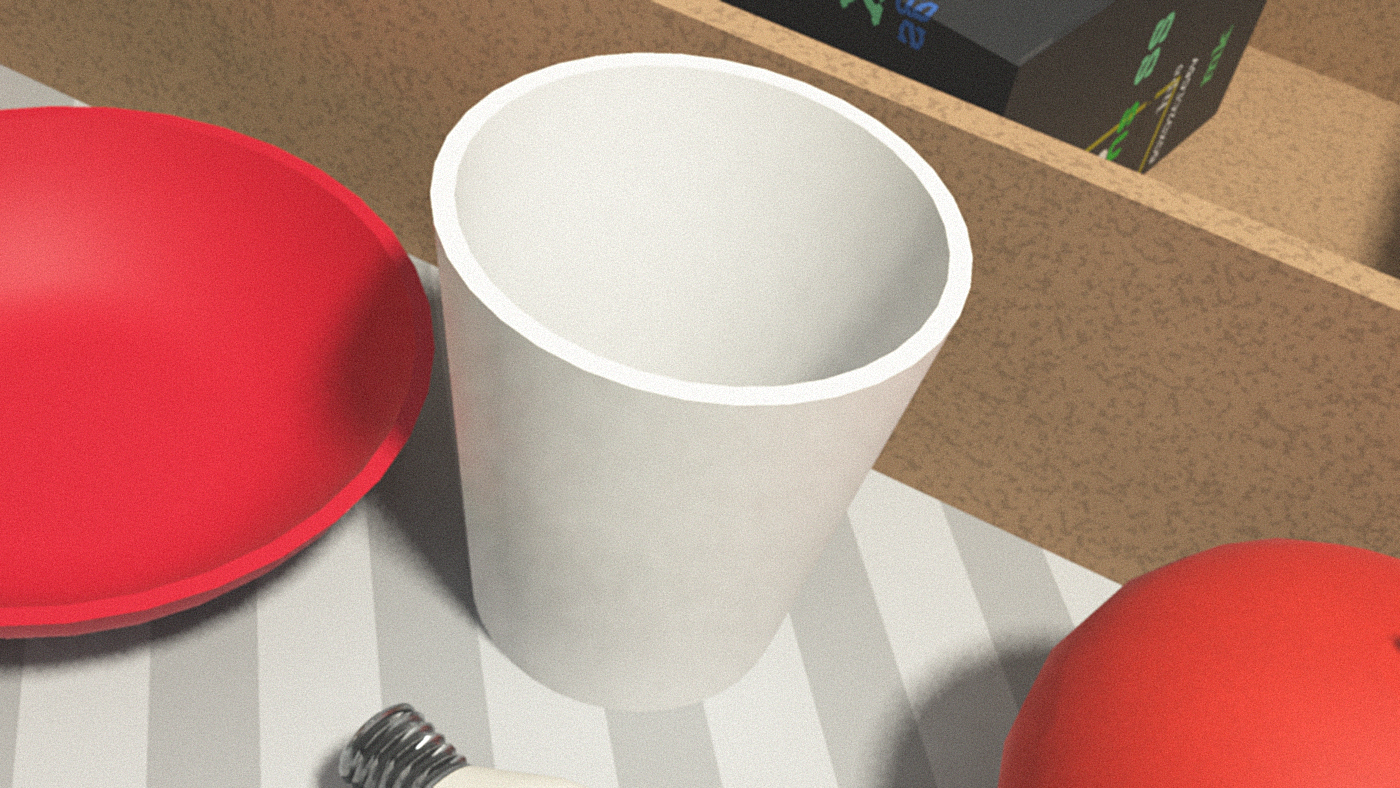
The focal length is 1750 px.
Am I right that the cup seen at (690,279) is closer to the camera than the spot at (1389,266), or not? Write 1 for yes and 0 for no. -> 1
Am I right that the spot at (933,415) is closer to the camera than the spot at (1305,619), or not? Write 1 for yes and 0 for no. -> 0
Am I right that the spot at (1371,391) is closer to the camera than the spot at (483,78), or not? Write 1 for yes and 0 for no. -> 1
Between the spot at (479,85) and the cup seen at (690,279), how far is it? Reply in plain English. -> I'd say 5.7 centimeters.
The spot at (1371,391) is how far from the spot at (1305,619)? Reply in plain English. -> I get 6.6 centimeters.
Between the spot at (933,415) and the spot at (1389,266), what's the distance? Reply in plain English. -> Best guess: 14.2 centimeters.
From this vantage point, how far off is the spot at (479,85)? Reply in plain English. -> Roughly 30.6 centimeters from the viewpoint.
